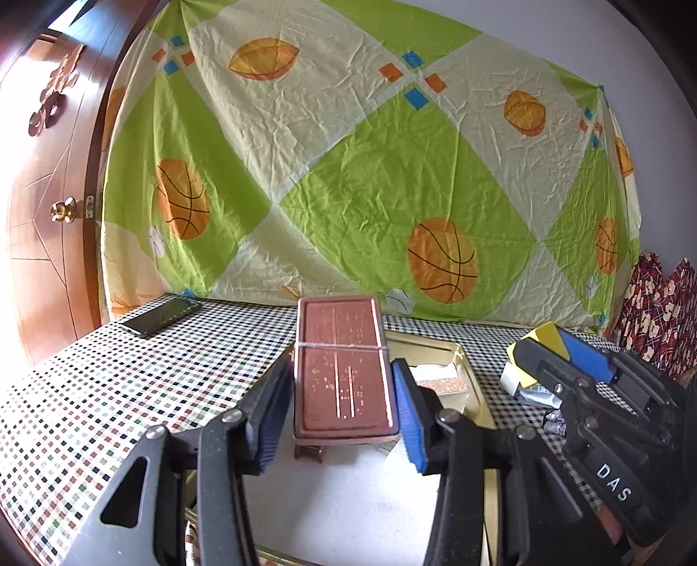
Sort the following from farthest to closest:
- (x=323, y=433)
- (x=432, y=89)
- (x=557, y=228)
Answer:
1. (x=557, y=228)
2. (x=432, y=89)
3. (x=323, y=433)

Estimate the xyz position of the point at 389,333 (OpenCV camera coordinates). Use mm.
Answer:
(63, 46, 340)

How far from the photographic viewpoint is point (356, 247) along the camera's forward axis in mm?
468

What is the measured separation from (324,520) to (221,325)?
350mm

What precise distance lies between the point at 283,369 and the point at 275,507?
0.373 feet

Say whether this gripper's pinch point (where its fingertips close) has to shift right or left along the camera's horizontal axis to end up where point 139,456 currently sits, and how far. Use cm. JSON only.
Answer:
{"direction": "left", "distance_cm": 5.8}

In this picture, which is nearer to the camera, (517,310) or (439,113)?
(439,113)

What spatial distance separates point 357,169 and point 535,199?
1.271ft

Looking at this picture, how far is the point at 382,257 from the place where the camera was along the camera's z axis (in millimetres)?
468

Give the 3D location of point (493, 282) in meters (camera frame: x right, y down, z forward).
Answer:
(0.312, -0.031, 0.481)

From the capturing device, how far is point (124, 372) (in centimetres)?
23.5

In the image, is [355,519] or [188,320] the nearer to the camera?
[355,519]

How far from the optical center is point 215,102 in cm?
37.0

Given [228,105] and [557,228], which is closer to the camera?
[228,105]

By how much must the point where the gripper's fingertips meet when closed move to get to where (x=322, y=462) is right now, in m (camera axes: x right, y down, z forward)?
(-0.014, 0.094, 0.050)

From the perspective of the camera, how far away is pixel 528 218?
1.450 ft

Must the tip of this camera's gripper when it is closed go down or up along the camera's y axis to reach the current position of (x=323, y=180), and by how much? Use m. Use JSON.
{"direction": "up", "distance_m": 0.235}

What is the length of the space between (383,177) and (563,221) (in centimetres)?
44.7

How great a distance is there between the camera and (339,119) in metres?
0.389

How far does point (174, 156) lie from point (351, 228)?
38.0 cm

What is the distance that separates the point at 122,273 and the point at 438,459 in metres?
0.660

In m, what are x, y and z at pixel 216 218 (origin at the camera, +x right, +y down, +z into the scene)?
(-0.233, -0.148, 0.446)

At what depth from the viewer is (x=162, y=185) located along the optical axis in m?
0.400

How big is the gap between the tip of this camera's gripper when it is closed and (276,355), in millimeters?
235

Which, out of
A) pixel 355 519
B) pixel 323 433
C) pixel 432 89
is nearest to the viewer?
pixel 323 433

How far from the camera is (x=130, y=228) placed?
0.440 metres

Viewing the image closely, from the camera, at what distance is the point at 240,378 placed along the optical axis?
283 millimetres
